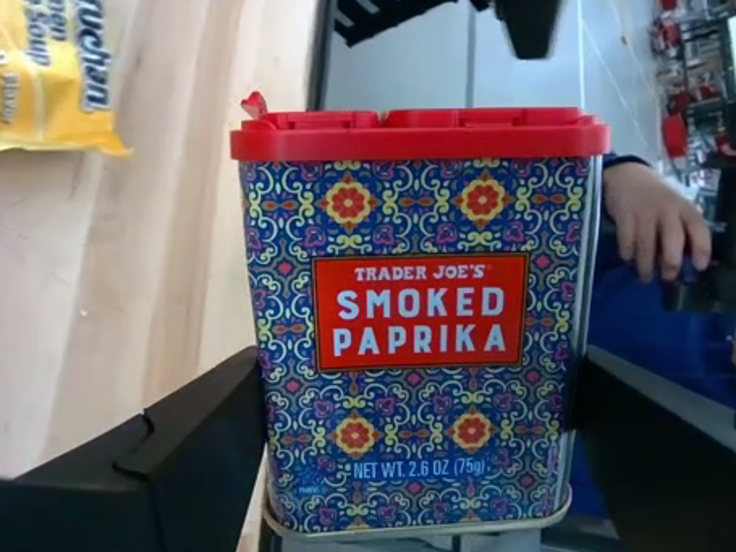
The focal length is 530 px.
<question>Say which is nearer to the lens: the spot at pixel (673,78) or the paprika tin at (416,309). Tell me briefly.</question>
<answer>Should be the paprika tin at (416,309).</answer>
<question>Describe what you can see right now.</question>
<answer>My black gripper is holding a patterned Trader Joe's smoked paprika tin with a red lid. A yellow soup packet lies on a light wooden surface at the upper left. On the right, a person's hand and blue clothing are visible, with blurry red and dark items in the background.</answer>
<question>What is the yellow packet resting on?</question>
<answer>The yellow packet is resting on a light wooden surface.</answer>
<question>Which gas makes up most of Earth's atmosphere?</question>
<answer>Nitrogen.</answer>
<question>For this image, determine the depth of the spot at pixel (562,165). Tell me briefly.</question>
<answer>3.3 inches, roughly.</answer>
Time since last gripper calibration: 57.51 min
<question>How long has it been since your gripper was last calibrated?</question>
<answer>It has been 57.51 minutes since my gripper was last calibrated.</answer>
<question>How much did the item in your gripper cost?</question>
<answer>I can't tell from the photo.</answer>
